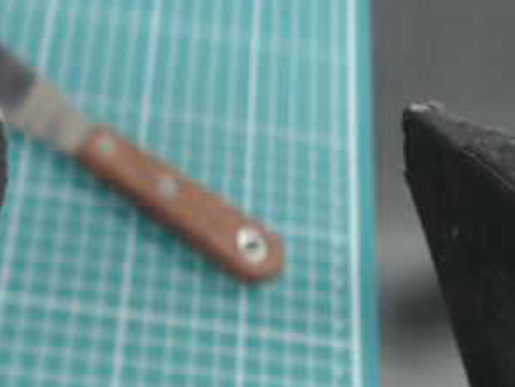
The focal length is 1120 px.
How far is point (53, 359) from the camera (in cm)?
43.6
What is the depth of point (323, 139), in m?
0.521
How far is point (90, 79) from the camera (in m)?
0.512
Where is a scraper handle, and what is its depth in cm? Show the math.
Position in the image: (232, 239)
Edges: (83, 146), (281, 270)
Apparent span = sqrt((281 - 83)^2 + (270 - 146)^2) = 234 px
True span: about 9.9 cm
Distance = focal length * true span / apparent span = 1120 * 9.9 / 234 = 47.4 cm
